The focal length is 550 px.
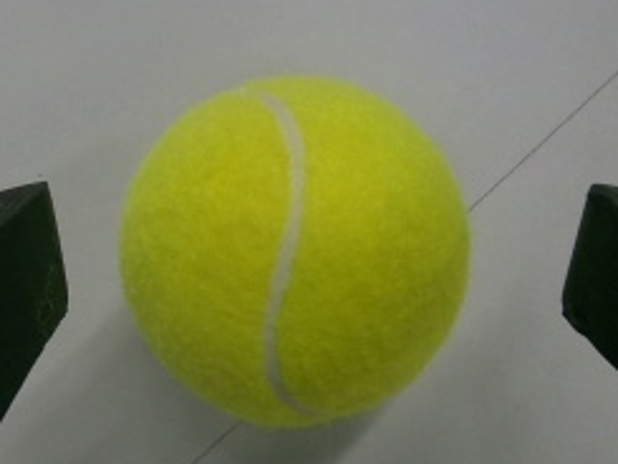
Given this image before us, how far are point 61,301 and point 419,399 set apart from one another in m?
0.091

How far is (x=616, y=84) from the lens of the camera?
0.173m

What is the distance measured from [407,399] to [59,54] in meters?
0.130

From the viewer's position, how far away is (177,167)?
85 millimetres

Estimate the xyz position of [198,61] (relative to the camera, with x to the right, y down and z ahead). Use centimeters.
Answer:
(-3.1, -4.7, 15.3)

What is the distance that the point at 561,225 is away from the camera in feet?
0.518

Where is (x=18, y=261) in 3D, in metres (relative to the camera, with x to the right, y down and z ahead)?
(-0.043, 0.004, 0.078)

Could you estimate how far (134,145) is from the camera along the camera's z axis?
0.144 meters

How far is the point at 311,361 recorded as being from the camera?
8.2cm

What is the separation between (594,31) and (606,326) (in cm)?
12.8

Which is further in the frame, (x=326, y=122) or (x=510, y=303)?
(x=510, y=303)

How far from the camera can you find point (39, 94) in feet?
0.470

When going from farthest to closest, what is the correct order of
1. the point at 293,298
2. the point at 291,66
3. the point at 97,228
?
the point at 291,66
the point at 97,228
the point at 293,298

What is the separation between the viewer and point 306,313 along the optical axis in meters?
0.080

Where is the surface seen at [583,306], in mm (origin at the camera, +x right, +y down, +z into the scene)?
(43, 12, 88)

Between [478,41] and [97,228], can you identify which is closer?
[97,228]

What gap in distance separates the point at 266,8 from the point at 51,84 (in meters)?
0.064

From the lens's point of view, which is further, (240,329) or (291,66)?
(291,66)

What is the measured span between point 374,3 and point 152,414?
0.131 m

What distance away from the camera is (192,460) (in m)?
0.127

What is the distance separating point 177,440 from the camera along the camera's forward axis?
0.417 ft

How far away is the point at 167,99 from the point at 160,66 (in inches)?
0.40

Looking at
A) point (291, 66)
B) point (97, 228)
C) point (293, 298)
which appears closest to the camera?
point (293, 298)
